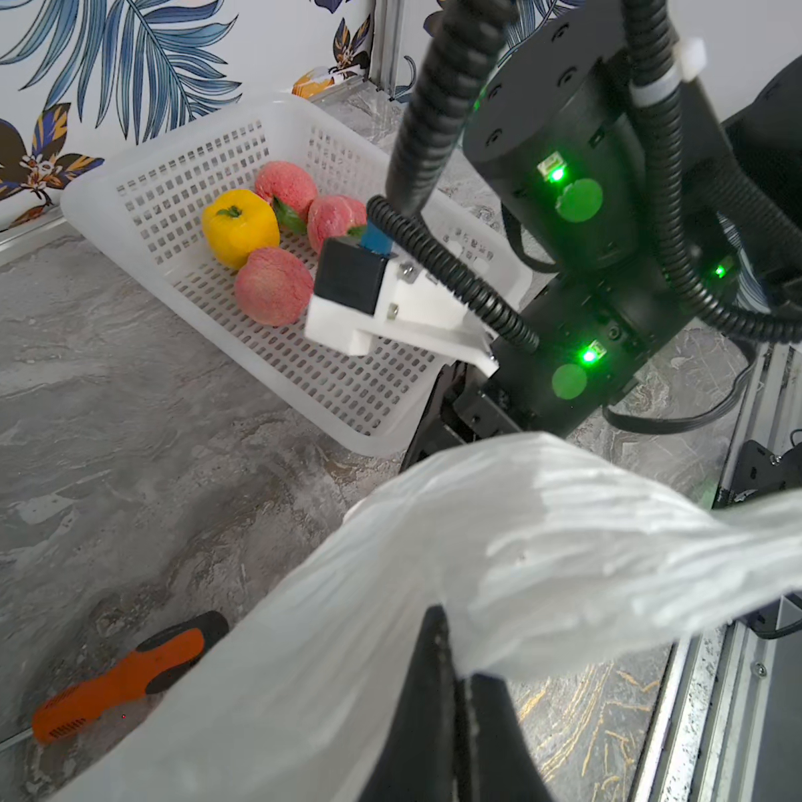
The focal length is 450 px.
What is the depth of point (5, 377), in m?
0.377
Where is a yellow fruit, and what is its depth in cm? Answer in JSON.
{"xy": [238, 221], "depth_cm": 43.6}
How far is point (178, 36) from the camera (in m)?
0.484
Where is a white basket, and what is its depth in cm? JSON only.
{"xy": [136, 204], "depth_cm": 40.2}
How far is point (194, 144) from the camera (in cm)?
42.4
